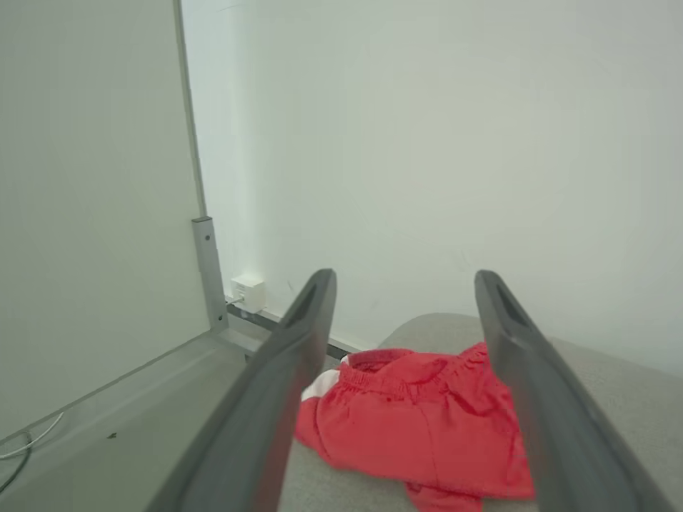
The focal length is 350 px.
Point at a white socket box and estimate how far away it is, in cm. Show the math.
Position in the image: (248, 293)
Edges: (247, 274), (250, 312)
Size in the image = √((250 - 247)² + (312 - 274)²) = 38 px
True size ≈ 10.6 cm
Depth = focal length × true size / size in the image = 350 × 10.6 / 38 = 97.6 cm
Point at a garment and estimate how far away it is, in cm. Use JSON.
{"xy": [414, 426], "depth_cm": 27.5}
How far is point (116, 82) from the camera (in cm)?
61.0
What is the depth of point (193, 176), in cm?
78.5
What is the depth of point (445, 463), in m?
0.249
